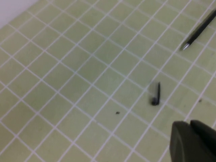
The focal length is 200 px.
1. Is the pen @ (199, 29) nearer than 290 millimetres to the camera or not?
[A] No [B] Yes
[A]
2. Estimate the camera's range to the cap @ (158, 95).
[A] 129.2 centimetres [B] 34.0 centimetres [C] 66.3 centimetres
[B]
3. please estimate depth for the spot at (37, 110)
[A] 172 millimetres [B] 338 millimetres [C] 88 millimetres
[B]
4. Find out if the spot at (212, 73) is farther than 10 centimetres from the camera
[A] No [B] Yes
[B]
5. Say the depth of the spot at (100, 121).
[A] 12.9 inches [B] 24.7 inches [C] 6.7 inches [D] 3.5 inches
[A]
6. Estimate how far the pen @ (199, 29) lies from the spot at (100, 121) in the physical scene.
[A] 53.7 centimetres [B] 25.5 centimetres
[B]
